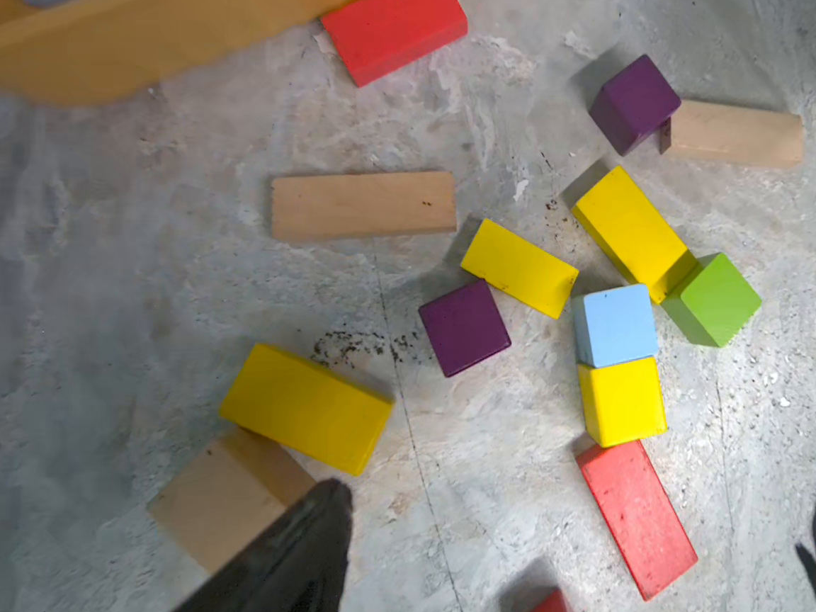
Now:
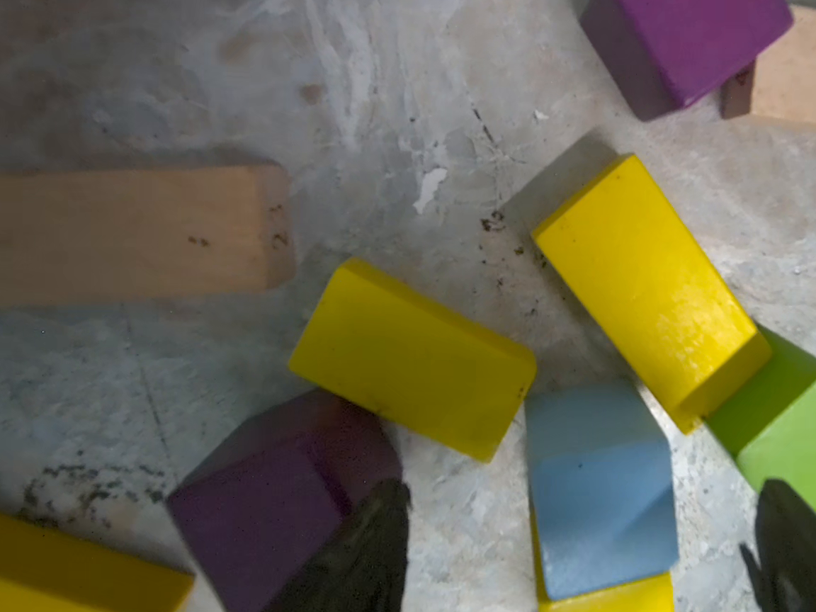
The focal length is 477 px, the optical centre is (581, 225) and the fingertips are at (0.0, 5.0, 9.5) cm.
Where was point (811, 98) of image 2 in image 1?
[699, 138]
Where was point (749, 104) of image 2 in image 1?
[670, 142]
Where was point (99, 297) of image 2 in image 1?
[381, 229]
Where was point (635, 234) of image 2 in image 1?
[623, 200]
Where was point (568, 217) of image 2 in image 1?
[590, 192]
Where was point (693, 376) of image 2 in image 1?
[658, 270]
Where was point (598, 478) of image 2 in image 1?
[614, 302]
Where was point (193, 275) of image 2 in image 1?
[423, 218]
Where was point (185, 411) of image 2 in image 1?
[398, 302]
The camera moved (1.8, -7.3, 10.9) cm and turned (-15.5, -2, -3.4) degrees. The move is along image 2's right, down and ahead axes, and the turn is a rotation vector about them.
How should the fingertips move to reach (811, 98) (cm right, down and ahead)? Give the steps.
In image 1: (699, 138)
Lens distortion: small
Without the rotation = (699, 138) rotated by (15.5, 2, 3.4) degrees = (738, 1)
Disparity in y = 1 − 98 = -97 px
Pixels from centre = 1 − 225 = -224 px
Depth = (focal length × move down − pixels from centre × move ahead) ÷ disparity = (477 × (-7.3) − (-224) × 10.9) ÷ (-97) = (-3482.1 − (-2441.6)) ÷ (-97) = -1040.5 ÷ (-97) = 10.7 cm
Right of the camera ≈ 5.2 cm
Down from the camera ≈ -2.7 cm
From the fingertips = (right, down, depth) − fingertips = (5.2, -2.7, 10.7) − (0.0, 5.0, 9.5) = (5.2, -7.7, 1.2) cm
Would closing now pinch that exact spot? no
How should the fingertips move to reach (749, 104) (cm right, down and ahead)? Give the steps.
In image 1: (670, 142)
Lens distortion: small
Without the rotation = (670, 142) rotated by (15.5, 2, 3.4) degrees = (706, 4)
Disparity in y = 4 − 104 = -100 px
Pixels from centre = 4 − 225 = -221 px
Depth = (focal length × move down − pixels from centre × move ahead) ÷ disparity = (477 × (-7.3) − (-221) × 10.9) ÷ (-100) = (-3482.1 − (-2408.9)) ÷ (-100) = -1073.2 ÷ (-100) = 10.7 cm
Right of the camera ≈ 3.8 cm
Down from the camera ≈ -2.5 cm
From the fingertips = (right, down, depth) − fingertips = (3.8, -2.5, 10.7) − (0.0, 5.0, 9.5) = (3.8, -7.5, 1.2) cm
Would closing now pinch that exact spot? no
